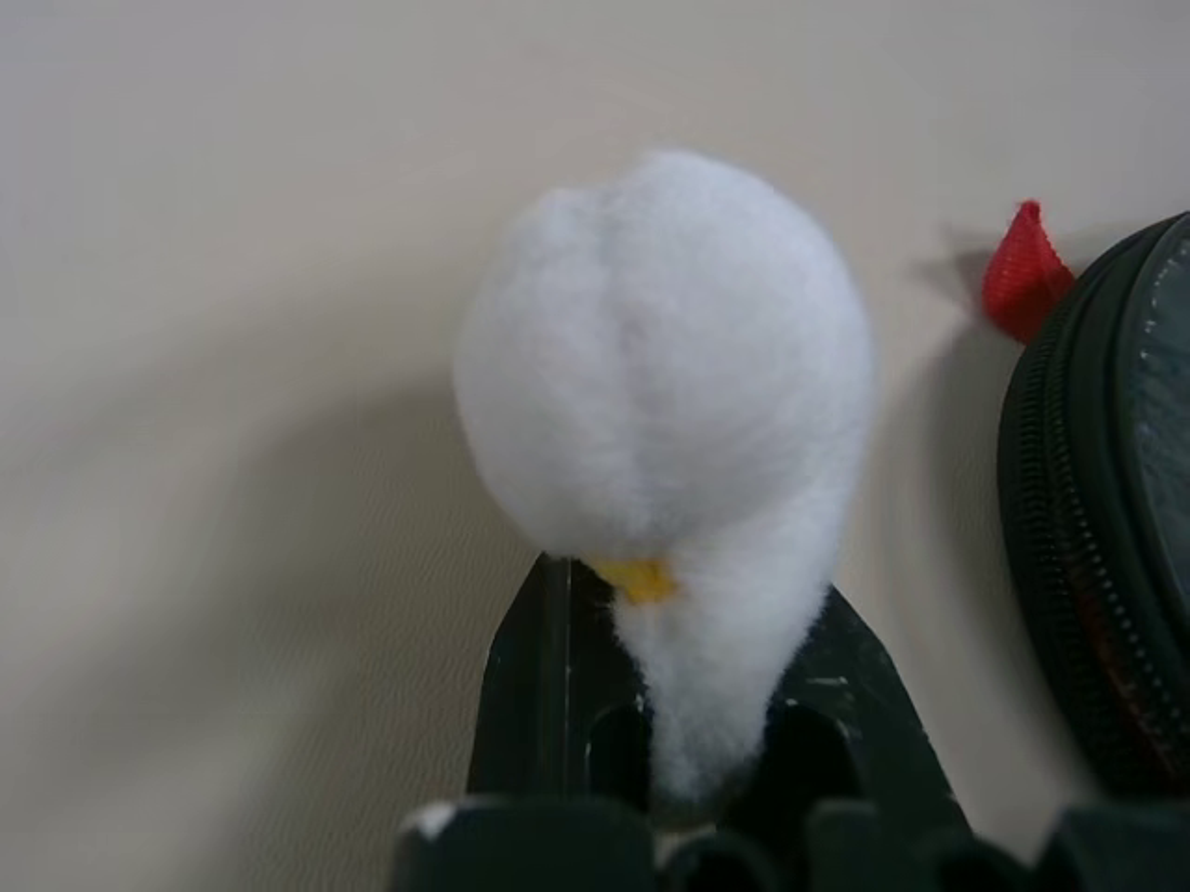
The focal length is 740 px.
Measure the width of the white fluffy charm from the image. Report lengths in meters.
0.034 m
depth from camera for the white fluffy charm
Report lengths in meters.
0.057 m
